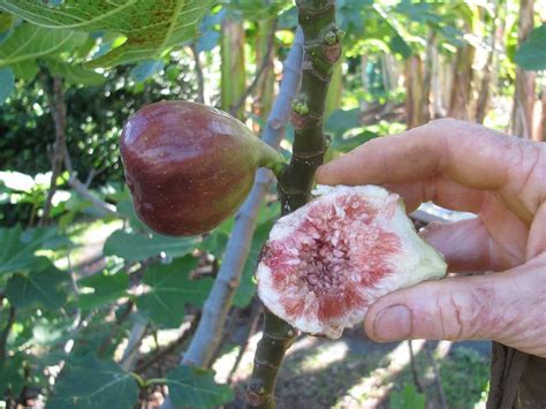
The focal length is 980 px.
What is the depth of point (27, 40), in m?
0.403
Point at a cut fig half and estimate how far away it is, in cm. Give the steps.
Position in the image: (341, 259)
Edge pixels: (258, 294), (412, 227)
Apparent size = √((412 − 258)² + (294 − 227)²) = 168 px
True size ≈ 6.4 cm
Distance from the camera = focal length × true size ÷ apparent size = 980 × 6.4 ÷ 168 = 37.3 cm
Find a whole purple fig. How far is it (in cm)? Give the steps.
Position in the image: (189, 165)
Edge pixels: (123, 166), (282, 160)
Apparent size = √((282 − 123)² + (166 − 160)²) = 159 px
True size ≈ 5.5 cm
Distance from the camera = focal length × true size ÷ apparent size = 980 × 5.5 ÷ 159 = 33.9 cm
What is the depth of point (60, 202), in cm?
57.9
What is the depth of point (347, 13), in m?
0.481
